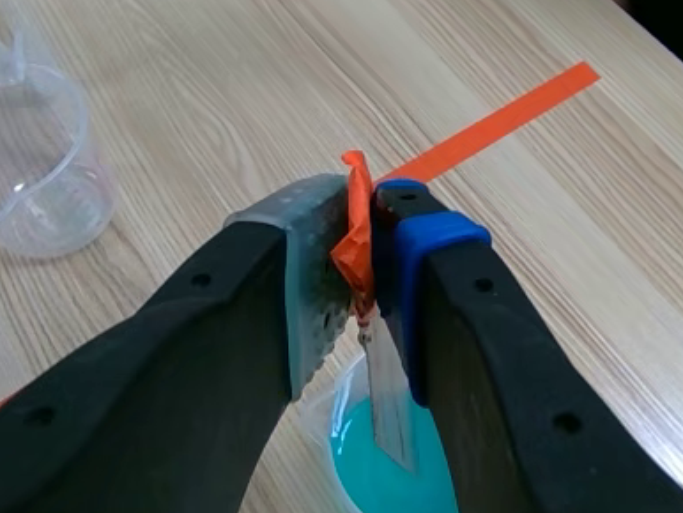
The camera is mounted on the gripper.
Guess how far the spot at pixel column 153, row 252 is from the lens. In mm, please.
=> 447
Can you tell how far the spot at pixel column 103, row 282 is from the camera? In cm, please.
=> 44
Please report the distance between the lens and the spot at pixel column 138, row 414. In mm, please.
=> 73
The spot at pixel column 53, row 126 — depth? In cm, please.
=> 49
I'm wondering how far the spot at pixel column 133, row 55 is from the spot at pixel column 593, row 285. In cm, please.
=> 36
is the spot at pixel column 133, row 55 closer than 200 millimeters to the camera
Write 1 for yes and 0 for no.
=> 0
